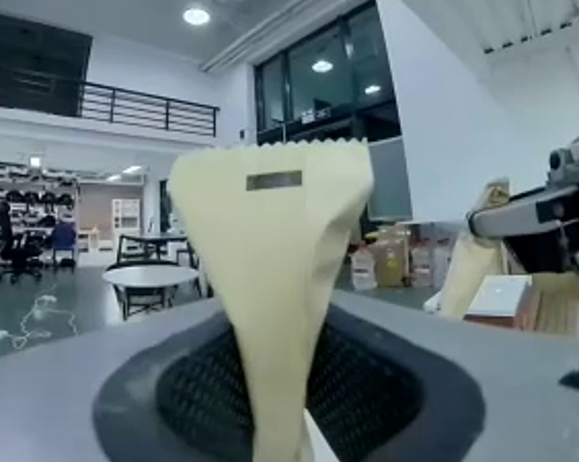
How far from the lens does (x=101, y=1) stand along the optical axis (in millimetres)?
4671

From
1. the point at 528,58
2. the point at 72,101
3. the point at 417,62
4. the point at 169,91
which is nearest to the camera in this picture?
the point at 528,58

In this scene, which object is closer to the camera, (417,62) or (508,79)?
(508,79)

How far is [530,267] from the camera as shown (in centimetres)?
29.6

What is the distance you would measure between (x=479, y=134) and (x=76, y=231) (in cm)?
648.3

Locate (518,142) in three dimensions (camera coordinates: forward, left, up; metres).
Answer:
(3.130, -2.714, 0.877)

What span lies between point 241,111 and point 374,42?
11.042 feet

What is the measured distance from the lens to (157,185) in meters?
9.905

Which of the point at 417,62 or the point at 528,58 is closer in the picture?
the point at 528,58

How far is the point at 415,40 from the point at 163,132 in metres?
5.188

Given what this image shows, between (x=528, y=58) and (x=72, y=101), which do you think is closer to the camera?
(x=528, y=58)

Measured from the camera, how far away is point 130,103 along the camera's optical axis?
576.8 centimetres

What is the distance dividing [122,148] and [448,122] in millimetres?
5912

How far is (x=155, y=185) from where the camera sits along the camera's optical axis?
9.912 metres

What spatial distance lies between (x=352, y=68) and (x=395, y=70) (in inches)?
47.57

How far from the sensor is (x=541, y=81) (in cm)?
277.4

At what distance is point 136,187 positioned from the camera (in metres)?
10.008

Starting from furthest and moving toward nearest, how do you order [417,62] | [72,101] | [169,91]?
[169,91], [72,101], [417,62]

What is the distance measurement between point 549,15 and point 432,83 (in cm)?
170.2

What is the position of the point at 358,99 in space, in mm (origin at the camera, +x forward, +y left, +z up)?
(4925, -1214, 2196)

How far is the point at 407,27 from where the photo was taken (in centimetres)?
368.9

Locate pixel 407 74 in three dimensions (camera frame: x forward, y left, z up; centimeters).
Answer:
(385.8, -171.5, 211.2)

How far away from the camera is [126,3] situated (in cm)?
503.7
